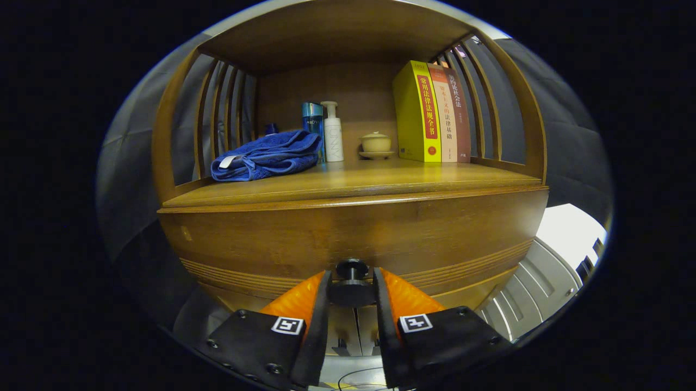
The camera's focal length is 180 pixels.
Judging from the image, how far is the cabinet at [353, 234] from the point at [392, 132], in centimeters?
around 41.2 centimeters

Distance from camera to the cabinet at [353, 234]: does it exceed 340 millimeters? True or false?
false

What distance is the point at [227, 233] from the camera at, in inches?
around 5.4 inches

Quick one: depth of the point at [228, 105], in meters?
around 0.263 meters

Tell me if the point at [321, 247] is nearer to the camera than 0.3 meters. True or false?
true

